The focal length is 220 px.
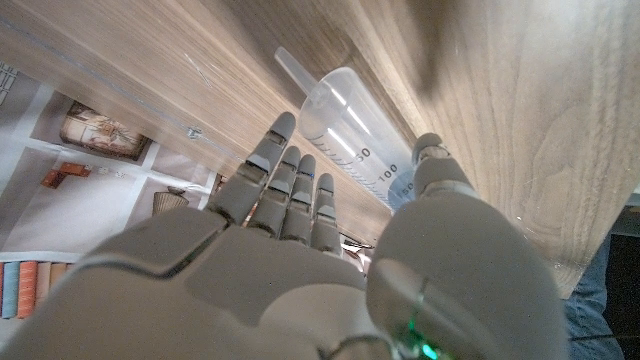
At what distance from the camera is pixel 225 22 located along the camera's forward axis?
0.143 meters

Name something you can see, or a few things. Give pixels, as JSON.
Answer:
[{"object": "graduated syringe", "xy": [349, 119]}]

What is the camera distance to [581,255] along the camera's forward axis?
0.290 meters

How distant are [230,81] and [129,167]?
48.8 cm

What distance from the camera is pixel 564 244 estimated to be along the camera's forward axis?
0.904 feet

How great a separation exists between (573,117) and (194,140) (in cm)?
48.6

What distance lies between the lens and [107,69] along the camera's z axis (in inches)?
10.60

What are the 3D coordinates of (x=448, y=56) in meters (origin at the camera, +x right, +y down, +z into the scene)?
(0.063, -0.062, 0.113)

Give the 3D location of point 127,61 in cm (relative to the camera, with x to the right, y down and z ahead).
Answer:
(-20.7, -12.3, 23.4)

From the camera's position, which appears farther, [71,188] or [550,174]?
[71,188]

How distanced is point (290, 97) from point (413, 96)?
0.100m

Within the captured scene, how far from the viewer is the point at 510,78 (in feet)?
0.370

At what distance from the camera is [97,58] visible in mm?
251

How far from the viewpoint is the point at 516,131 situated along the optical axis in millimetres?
141

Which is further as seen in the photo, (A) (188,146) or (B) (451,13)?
(A) (188,146)

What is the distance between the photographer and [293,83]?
0.174 metres

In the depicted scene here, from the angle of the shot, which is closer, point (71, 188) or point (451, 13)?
point (451, 13)

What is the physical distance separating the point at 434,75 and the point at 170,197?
0.652 m
